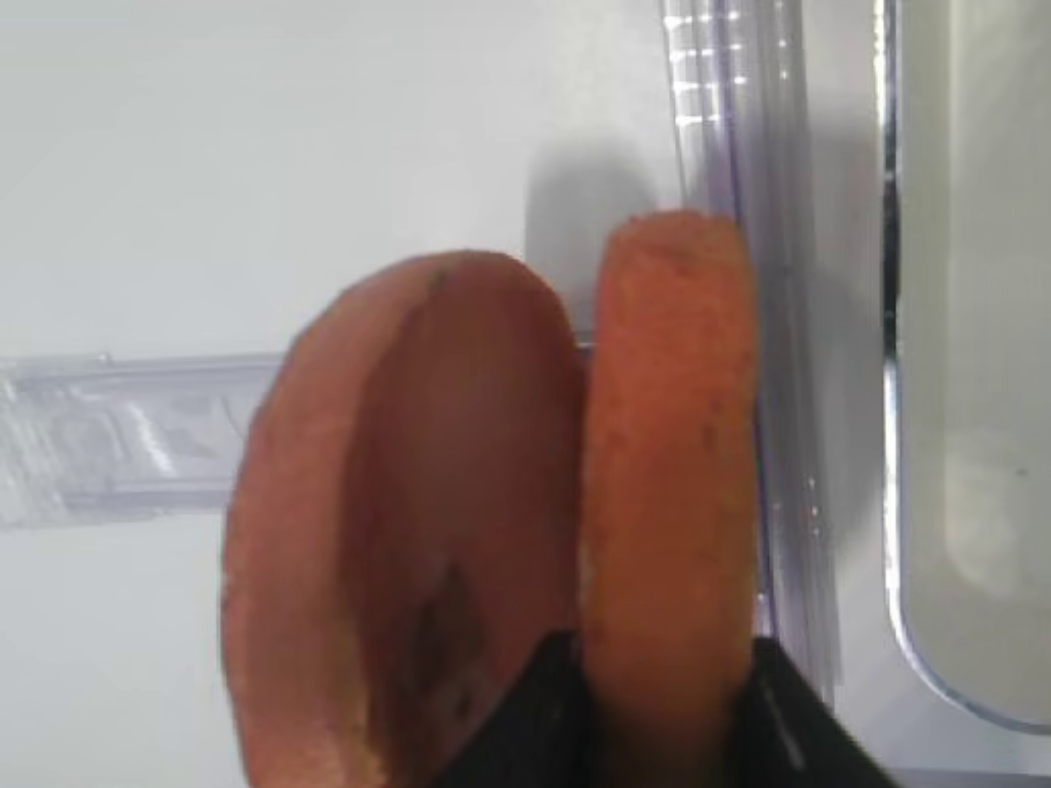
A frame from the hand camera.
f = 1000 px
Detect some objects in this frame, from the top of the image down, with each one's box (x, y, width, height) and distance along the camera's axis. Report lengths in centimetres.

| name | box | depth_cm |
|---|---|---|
| clear plastic strip | [663, 0, 176, 698] | 16.6 |
| clear plastic strip | [0, 355, 280, 174] | 22.5 |

